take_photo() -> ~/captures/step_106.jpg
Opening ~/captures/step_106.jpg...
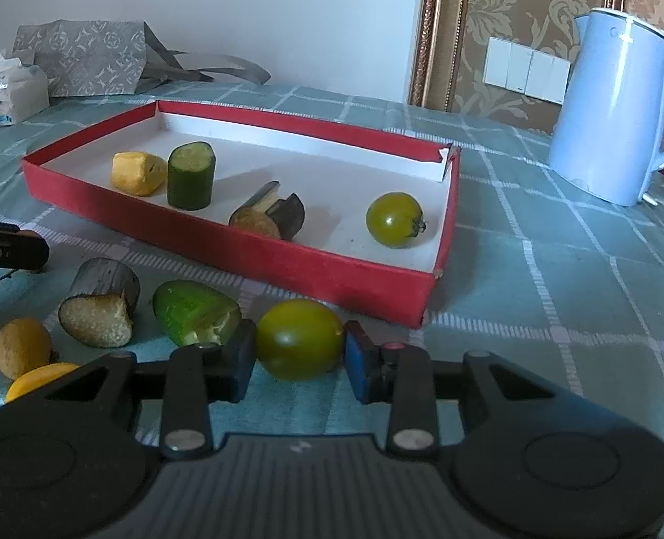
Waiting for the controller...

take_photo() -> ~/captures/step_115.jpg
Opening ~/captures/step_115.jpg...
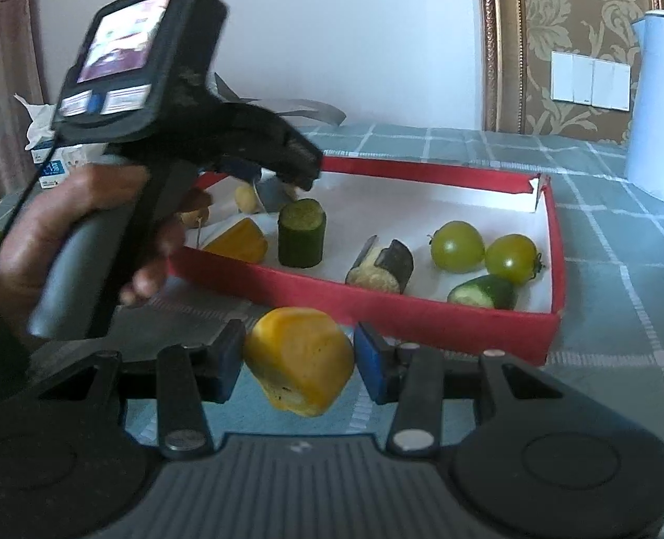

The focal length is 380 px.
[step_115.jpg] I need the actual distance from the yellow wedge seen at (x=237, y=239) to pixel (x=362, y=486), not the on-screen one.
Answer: 22.8 cm
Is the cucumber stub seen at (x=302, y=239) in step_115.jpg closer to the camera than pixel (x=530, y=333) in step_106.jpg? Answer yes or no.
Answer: no
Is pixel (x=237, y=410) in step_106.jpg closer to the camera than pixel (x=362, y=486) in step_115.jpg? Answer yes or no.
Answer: no
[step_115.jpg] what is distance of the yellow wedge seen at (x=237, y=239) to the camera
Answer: 26.2 cm
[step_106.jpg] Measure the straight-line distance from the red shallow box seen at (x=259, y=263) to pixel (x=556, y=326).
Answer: 17.7 cm
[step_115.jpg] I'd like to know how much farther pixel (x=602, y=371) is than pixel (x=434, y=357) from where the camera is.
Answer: 8.3 cm
